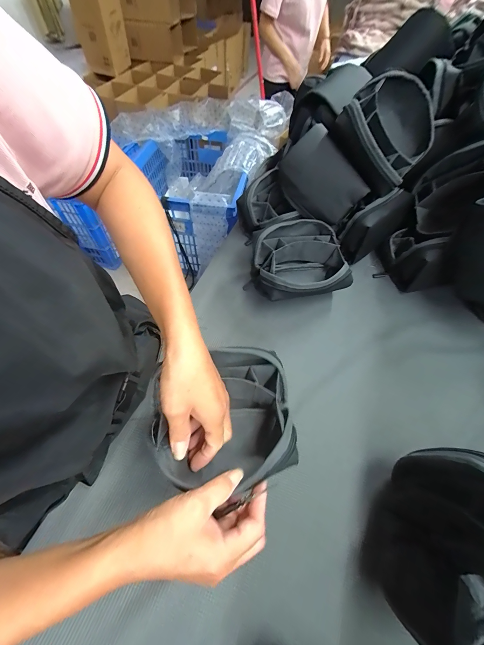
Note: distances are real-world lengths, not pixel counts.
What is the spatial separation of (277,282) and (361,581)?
0.385 meters

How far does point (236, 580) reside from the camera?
28.9 centimetres

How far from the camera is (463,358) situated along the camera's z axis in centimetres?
44.4

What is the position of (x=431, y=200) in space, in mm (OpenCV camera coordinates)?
(370, -239, 493)

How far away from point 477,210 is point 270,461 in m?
0.443

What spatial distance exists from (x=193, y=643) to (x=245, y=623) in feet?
0.185

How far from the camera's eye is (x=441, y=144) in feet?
1.585

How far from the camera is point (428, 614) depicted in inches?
9.52

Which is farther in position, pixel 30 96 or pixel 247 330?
pixel 247 330

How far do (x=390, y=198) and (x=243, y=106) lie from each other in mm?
1844

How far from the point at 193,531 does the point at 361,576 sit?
0.753 feet

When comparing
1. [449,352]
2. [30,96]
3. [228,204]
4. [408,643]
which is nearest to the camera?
[30,96]

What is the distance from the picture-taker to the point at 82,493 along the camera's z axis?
0.313m

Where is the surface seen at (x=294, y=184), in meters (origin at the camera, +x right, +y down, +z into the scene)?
(0.102, -0.270, 0.493)

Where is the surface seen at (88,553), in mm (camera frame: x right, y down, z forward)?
(-112, 168, 184)

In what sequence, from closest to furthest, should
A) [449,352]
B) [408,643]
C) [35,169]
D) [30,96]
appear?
[30,96]
[35,169]
[408,643]
[449,352]

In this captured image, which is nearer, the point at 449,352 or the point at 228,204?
the point at 449,352

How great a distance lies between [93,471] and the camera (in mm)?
296

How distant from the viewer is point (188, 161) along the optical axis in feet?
6.948

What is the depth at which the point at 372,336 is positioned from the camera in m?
0.460

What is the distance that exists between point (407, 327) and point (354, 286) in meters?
0.125

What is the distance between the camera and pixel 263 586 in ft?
0.930

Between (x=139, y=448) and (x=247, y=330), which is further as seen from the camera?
(x=247, y=330)
